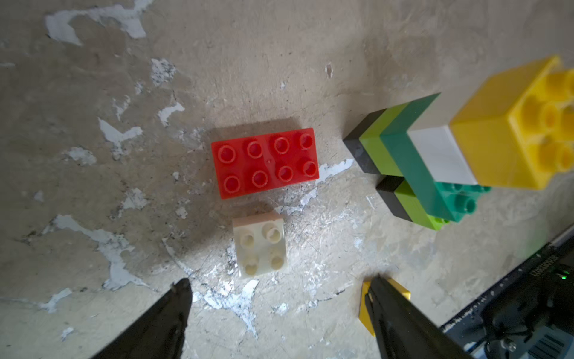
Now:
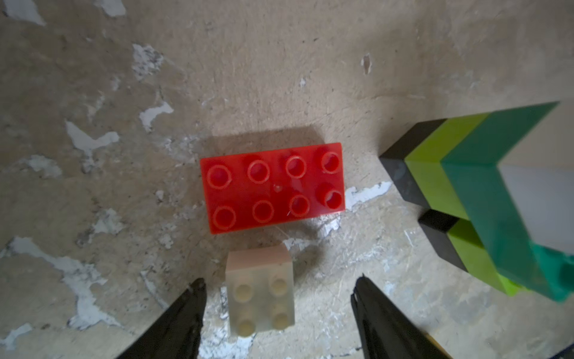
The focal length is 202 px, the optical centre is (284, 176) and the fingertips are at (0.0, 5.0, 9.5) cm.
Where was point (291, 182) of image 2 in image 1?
[278, 157]
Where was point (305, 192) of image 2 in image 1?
[290, 164]
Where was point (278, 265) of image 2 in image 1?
[273, 221]
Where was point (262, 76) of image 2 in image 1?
[251, 81]
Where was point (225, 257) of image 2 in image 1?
[229, 223]
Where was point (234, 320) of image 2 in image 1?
[242, 262]
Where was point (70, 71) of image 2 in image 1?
[102, 80]
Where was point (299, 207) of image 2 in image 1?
[286, 175]
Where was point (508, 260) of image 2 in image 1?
[428, 200]
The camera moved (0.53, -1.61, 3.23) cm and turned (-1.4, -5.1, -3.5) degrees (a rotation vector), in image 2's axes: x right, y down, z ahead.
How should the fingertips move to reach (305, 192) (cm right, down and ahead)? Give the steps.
In image 1: (290, 164)
Lens distortion: small
With the camera's turn undone = (290, 164) rotated by (1.4, 5.1, 3.5) degrees = (309, 160)
Disparity in y = 160 - 192 = -32 px
Pixels from centre = 160 - 176 = -16 px
Depth = (focal length * move down - pixels from centre * move ahead) / disparity = (202 * (-1.61) - (-16) * 3.23) / (-32) = (-325.22 - (-51.68)) / (-32) = -273.54 / (-32) = 8.5 cm
Right of the camera = (x - centre x) * depth / focal length = (305 - 284) * 8.5 / 202 = 0.9 cm
Down from the camera = (y - centre y) * depth / focal length = (192 - 176) * 8.5 / 202 = 0.7 cm
Offset = (right, down, depth) - fingertips = (0.9, 0.7, 8.5) - (0.0, 5.0, 9.5) = (0.9, -4.3, -1.0) cm
If I closed now, would that point be between the fingertips? no
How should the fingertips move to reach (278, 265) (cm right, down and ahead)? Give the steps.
In image 1: (273, 221)
Lens distortion: small
With the camera's turn undone = (273, 221) rotated by (1.4, 5.1, 3.5) degrees = (288, 216)
Disparity in y = 216 - 265 = -49 px
Pixels from centre = 216 - 176 = 40 px
Depth = (focal length * move down - pixels from centre * move ahead) / disparity = (202 * (-1.61) - 40 * 3.23) / (-49) = (-325.22 - 129.2) / (-49) = -454.42 / (-49) = 9.3 cm
Right of the camera ≈ -0.3 cm
Down from the camera ≈ 3.9 cm
Offset = (right, down, depth) - fingertips = (-0.3, 3.9, 9.3) - (0.0, 5.0, 9.5) = (-0.3, -1.1, -0.2) cm
If I closed now, would that point be between the fingertips? maybe
